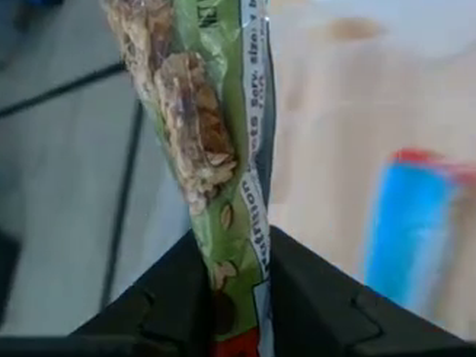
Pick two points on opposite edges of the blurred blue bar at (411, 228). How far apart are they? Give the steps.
Actual span ≈ 3.7 cm
Opposite edges: (372, 215), (455, 243)
Apparent span = √((455 - 372)² + (243 - 215)²) = 88 px
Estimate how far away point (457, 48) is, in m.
0.204
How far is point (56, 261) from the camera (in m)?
2.231
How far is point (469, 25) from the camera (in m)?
0.202
